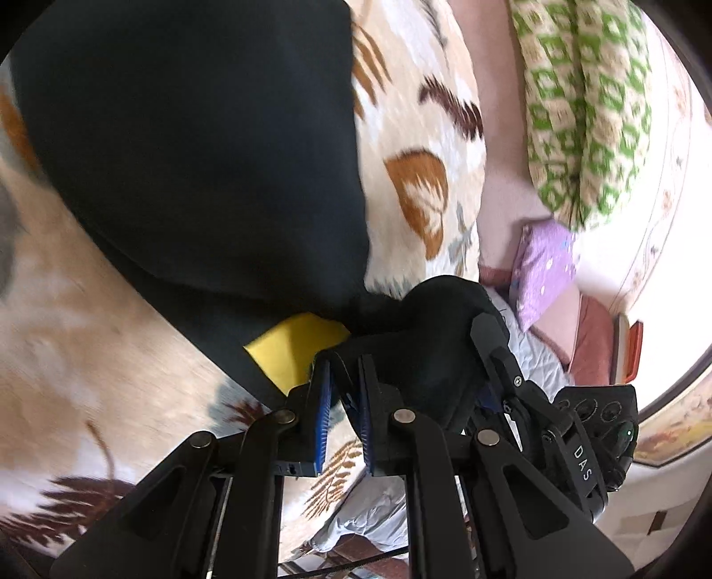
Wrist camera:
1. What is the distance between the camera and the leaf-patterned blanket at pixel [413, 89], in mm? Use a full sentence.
Relative to the camera, the leaf-patterned blanket at pixel [413, 89] sits at a depth of 183mm.
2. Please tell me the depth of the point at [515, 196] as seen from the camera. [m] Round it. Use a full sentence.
The estimated depth of the point at [515, 196] from the camera is 0.39m.
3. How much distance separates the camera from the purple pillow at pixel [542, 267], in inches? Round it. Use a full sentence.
The distance from the camera to the purple pillow at pixel [542, 267] is 17in.
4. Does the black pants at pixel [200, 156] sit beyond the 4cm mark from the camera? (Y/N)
Y
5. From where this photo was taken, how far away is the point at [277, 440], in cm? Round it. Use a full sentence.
From where the picture was taken, the point at [277, 440] is about 7cm away.
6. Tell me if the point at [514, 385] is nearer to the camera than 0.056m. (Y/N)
N
